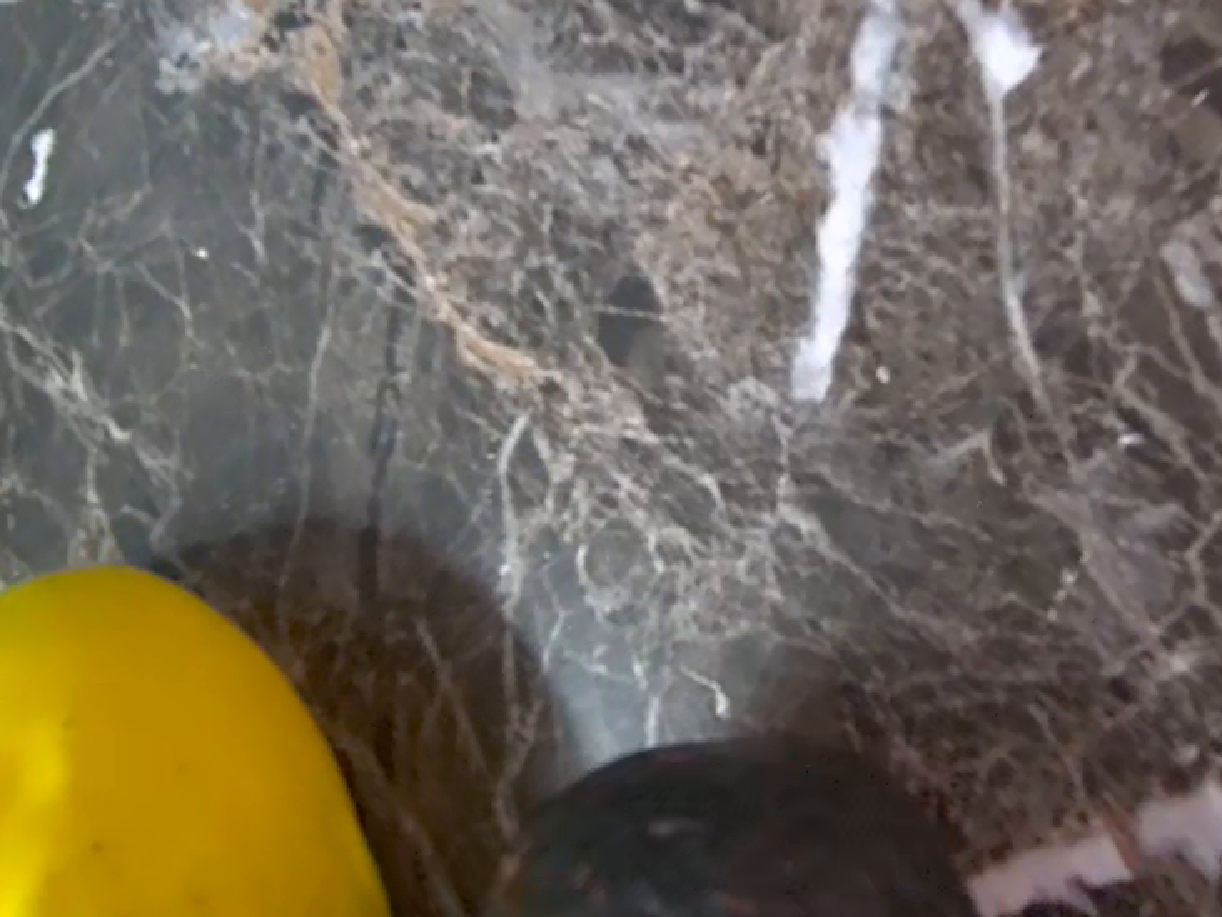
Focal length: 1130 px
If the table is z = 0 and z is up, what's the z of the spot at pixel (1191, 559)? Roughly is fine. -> ~0 centimeters
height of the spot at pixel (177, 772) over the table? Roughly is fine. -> ~3 centimeters
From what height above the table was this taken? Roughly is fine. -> ~12 centimeters
